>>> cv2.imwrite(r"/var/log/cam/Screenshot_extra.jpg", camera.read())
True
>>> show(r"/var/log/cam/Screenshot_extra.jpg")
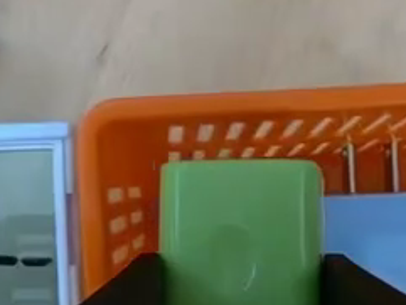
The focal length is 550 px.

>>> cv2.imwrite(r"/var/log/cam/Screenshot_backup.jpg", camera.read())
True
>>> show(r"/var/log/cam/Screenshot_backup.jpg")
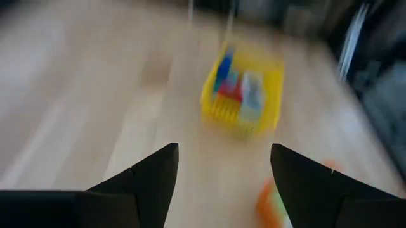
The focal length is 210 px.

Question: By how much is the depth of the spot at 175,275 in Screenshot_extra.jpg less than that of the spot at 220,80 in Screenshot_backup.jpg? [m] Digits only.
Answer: 0.220

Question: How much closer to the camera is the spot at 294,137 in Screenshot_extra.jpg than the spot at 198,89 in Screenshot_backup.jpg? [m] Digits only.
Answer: 0.193

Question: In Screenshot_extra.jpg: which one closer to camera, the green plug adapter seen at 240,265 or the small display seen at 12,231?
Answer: green plug adapter

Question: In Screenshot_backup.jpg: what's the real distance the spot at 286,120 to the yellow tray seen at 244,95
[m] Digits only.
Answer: 0.093

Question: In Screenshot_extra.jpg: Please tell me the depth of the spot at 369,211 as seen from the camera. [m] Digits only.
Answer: 0.145

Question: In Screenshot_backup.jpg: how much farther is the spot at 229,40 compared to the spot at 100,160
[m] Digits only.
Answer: 0.199

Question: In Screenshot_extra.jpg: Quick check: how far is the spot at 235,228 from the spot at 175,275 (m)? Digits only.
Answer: 0.014

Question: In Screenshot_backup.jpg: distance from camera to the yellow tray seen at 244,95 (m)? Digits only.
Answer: 0.313

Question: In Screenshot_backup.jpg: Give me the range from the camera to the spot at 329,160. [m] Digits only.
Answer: 0.322

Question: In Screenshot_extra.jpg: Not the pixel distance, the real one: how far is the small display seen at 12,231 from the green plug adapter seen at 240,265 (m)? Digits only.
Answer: 0.083

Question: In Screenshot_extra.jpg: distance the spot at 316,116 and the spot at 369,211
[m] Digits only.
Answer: 0.038

